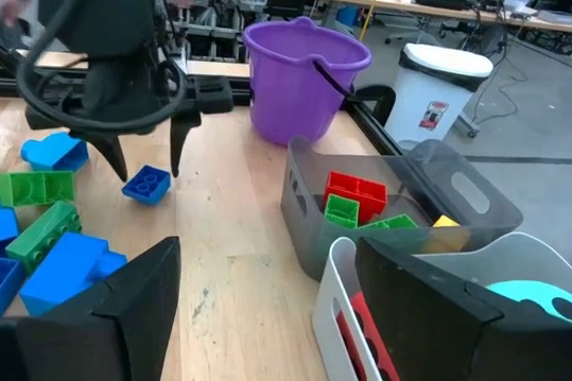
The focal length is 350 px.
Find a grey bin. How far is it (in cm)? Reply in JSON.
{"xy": [435, 185], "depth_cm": 39.7}
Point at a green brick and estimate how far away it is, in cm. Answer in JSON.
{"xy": [30, 247], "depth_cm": 27.3}
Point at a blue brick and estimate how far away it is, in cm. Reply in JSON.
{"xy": [80, 261], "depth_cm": 26.6}
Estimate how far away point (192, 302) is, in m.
0.288
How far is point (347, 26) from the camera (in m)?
3.512
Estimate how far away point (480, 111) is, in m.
2.885
